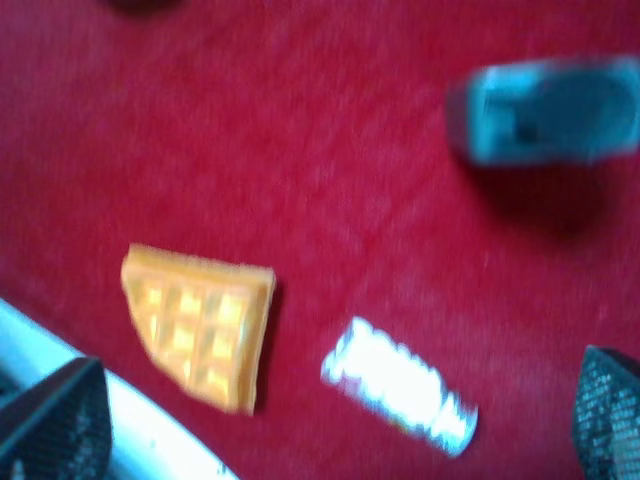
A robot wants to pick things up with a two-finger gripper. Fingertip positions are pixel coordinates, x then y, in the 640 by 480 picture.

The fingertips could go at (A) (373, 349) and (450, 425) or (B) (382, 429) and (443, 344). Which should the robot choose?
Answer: B

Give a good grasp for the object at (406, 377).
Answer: [[380, 418], [427, 345]]

